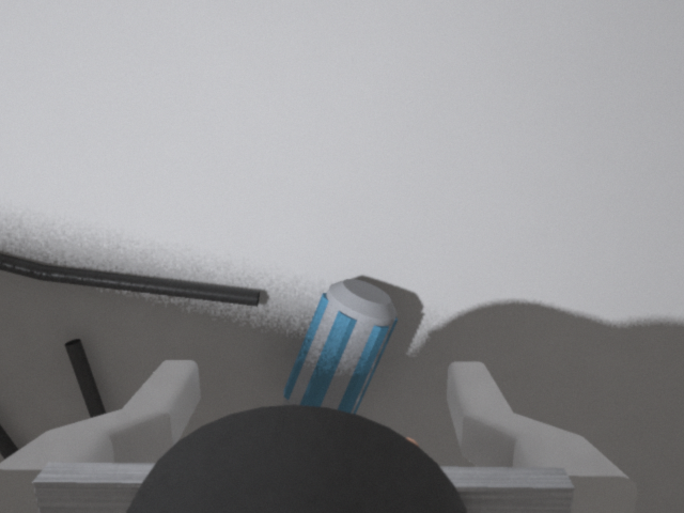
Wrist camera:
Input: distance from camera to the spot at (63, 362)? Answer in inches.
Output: Estimated at 6.9 inches.
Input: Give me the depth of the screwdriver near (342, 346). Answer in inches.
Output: Close to 5.9 inches.
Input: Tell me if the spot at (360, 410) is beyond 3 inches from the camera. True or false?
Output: true
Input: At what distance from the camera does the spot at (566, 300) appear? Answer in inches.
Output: It's roughly 6.6 inches from the lens.
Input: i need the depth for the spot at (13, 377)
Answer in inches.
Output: About 7.0 inches from the camera.
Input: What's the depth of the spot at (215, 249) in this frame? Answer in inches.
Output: Maybe 6.5 inches.
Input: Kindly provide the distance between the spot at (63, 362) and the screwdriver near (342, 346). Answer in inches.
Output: Close to 3.6 inches.
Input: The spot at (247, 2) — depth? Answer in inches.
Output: It's 5.7 inches away.
